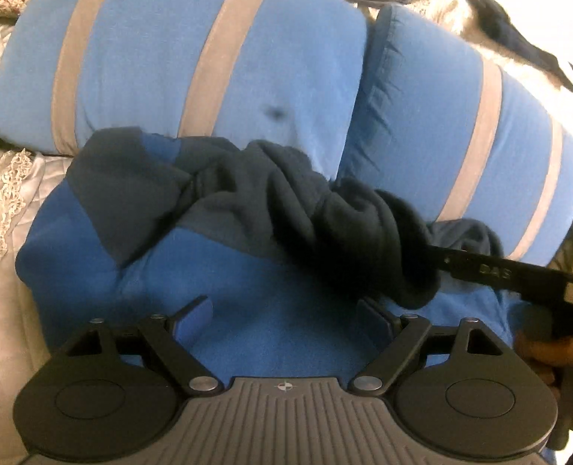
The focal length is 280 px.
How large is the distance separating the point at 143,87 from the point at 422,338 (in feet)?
1.180

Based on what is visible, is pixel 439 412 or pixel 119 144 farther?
pixel 119 144

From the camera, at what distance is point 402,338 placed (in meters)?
0.079

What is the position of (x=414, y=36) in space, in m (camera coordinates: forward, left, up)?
(0.286, -0.180, 0.277)

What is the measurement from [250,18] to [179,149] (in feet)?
0.611

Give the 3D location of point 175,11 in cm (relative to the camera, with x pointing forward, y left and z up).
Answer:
(23.6, 13.4, 27.0)

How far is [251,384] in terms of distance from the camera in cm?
5.9

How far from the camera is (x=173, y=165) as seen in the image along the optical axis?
249mm

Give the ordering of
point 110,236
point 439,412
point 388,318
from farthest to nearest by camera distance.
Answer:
point 110,236
point 388,318
point 439,412

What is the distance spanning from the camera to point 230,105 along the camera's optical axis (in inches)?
11.84

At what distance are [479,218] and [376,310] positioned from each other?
15.76 inches

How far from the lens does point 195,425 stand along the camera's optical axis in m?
0.044

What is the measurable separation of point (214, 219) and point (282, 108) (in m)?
0.170

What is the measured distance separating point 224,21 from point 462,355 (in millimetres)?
369

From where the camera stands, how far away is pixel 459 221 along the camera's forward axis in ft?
1.265

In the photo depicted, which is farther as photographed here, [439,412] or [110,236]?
[110,236]

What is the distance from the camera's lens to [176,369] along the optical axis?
0.207ft

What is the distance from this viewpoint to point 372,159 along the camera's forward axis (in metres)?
0.358

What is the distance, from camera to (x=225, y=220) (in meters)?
0.234

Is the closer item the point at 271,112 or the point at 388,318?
the point at 388,318

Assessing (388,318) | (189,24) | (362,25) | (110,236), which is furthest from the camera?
(362,25)

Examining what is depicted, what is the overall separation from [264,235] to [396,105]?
0.253 metres

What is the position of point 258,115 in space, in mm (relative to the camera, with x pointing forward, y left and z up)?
(310, 34, 140)
